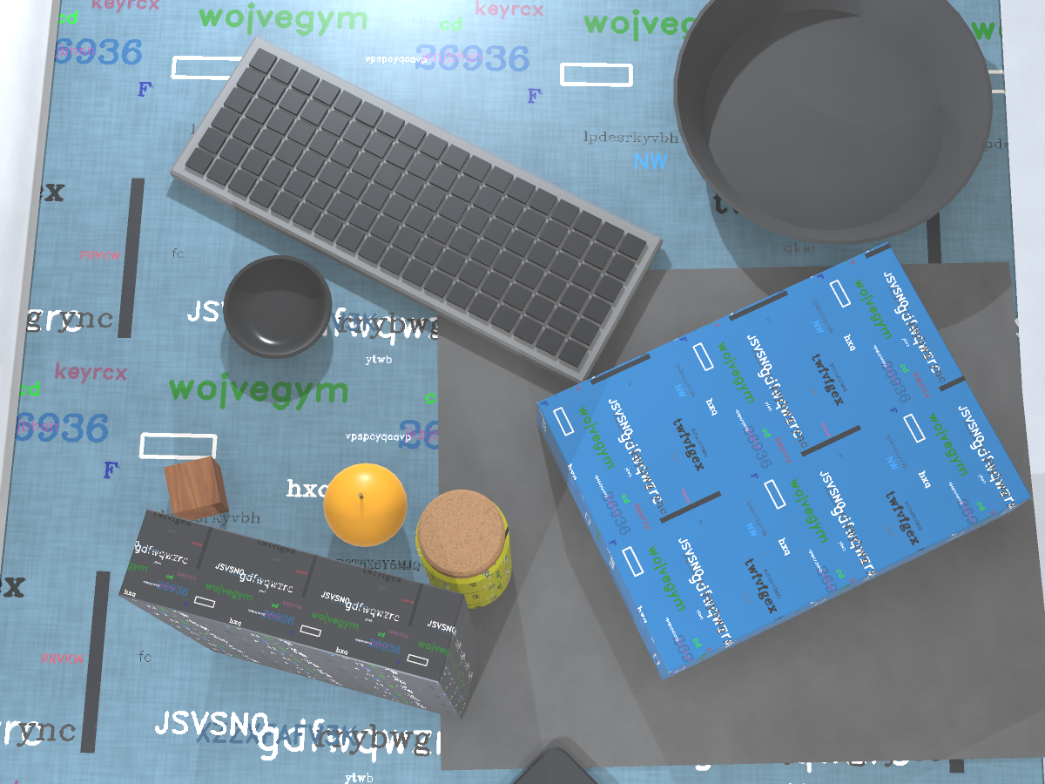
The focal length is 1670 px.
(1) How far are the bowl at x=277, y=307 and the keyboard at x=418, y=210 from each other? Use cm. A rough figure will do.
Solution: 13 centimetres
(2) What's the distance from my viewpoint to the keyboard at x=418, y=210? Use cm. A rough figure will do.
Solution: 127 centimetres
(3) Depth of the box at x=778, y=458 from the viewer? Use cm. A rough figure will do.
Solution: 117 centimetres
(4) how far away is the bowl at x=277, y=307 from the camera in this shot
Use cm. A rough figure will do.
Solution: 126 centimetres
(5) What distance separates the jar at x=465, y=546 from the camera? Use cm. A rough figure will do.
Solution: 107 centimetres
